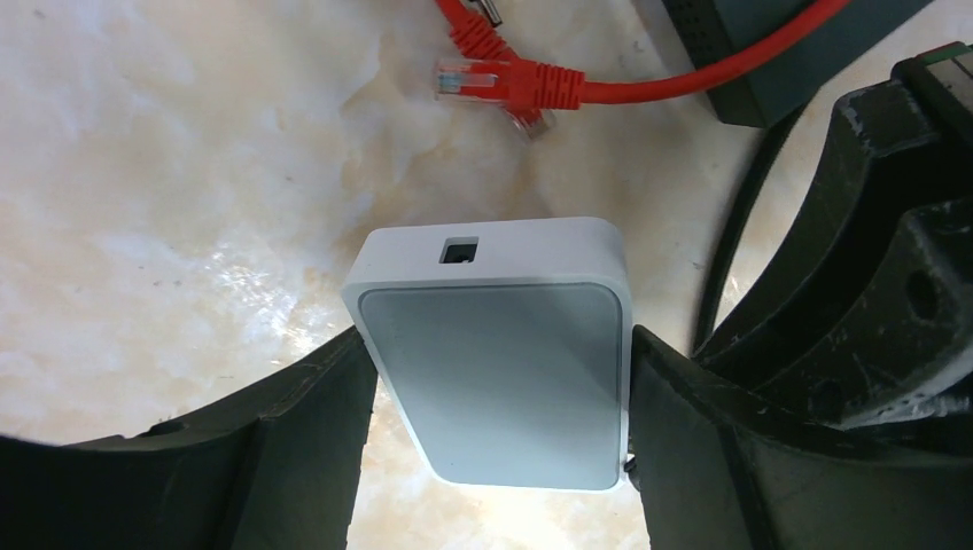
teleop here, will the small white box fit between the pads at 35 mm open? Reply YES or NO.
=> NO
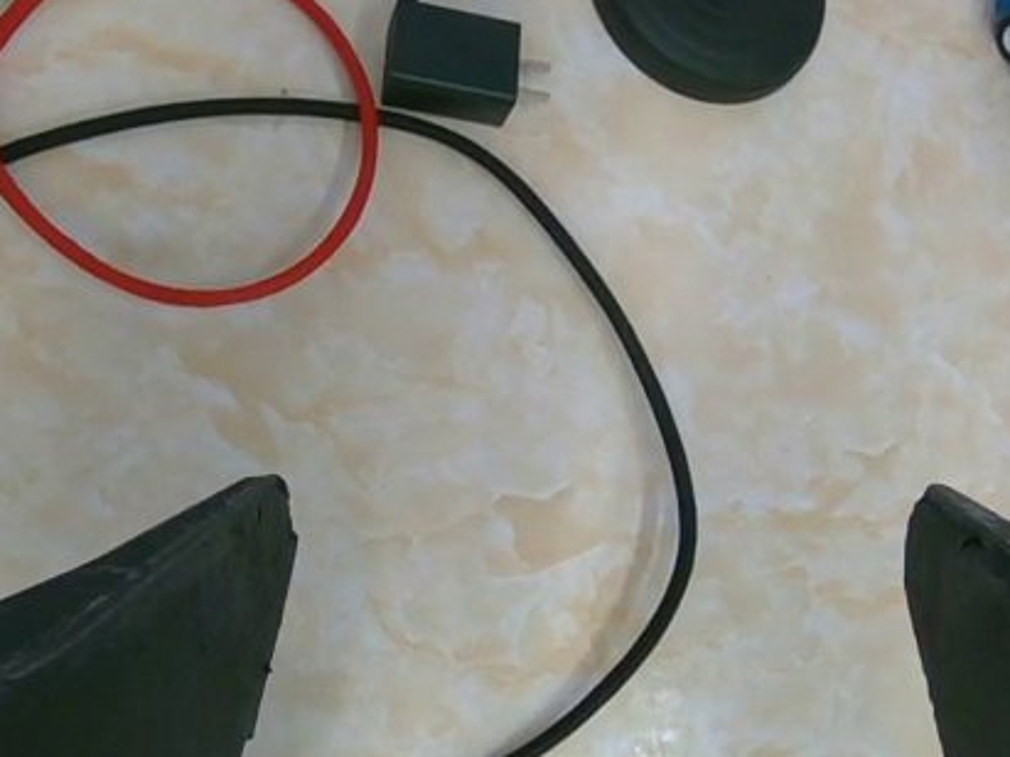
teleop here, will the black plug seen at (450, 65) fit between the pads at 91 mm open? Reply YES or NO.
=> YES
